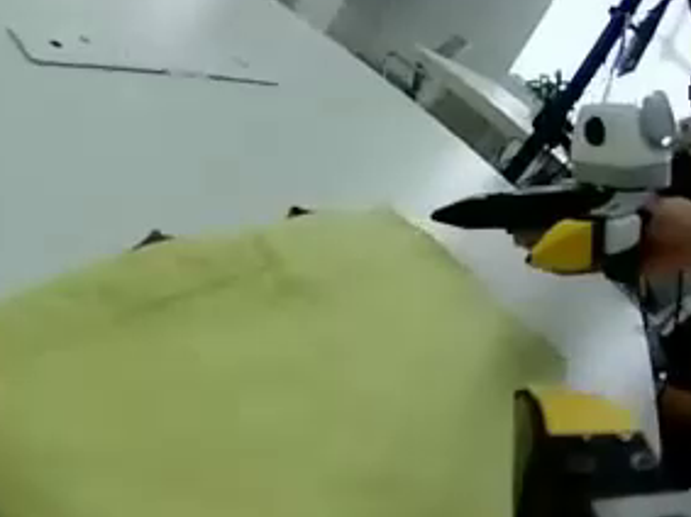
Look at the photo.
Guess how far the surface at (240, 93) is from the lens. 44.1 cm
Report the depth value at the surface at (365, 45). 493.0 cm
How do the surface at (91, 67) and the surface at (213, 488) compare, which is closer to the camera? the surface at (213, 488)
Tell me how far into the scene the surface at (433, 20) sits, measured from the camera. 458.4 cm
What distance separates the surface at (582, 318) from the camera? 55.7 cm
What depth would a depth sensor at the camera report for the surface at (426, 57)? 230.8 cm
